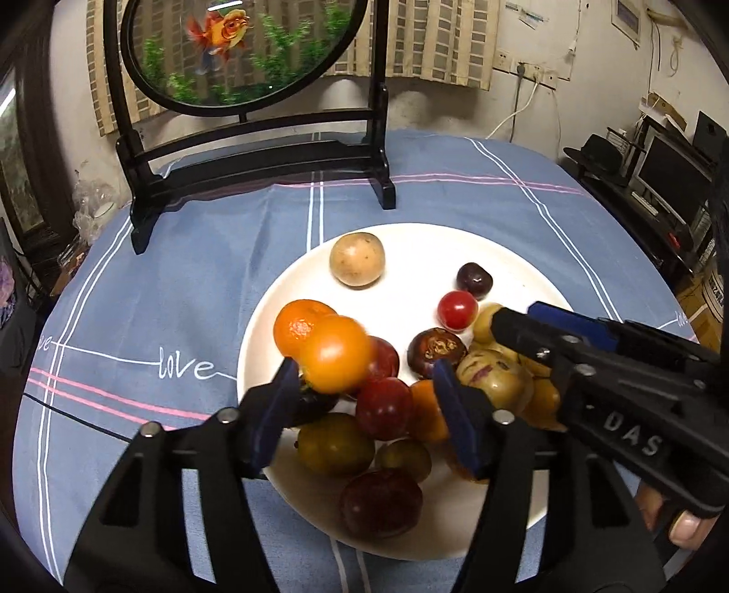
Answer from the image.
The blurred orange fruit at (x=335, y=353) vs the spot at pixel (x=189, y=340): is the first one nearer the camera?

yes

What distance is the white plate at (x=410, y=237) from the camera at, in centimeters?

About 24.6 cm.

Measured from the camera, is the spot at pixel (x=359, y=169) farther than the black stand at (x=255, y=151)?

yes

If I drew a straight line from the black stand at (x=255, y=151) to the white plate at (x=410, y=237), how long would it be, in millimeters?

That's roughly 237 mm.

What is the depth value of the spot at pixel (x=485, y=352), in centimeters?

It's 13.8 cm away.

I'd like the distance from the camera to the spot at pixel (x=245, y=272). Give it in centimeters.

It's 24.4 cm away.

